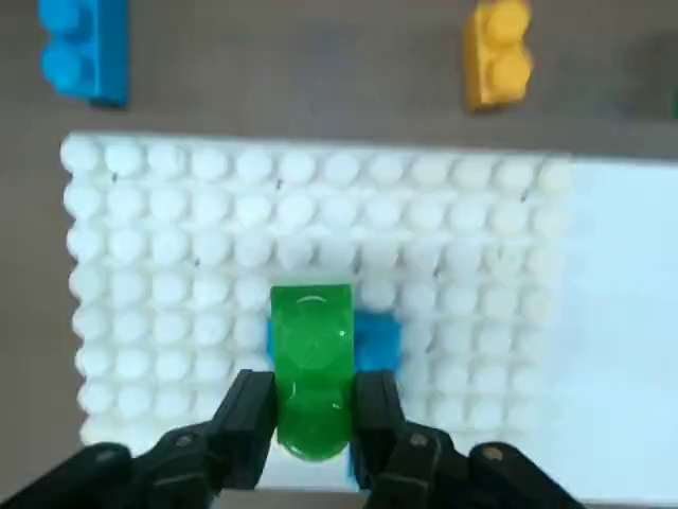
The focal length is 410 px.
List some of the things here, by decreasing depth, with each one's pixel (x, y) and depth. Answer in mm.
1. white studded baseplate: [178, 246], 304 mm
2. blue toy block: [376, 336], 282 mm
3. blue toy block: [86, 55], 277 mm
4. yellow toy block: [498, 66], 271 mm

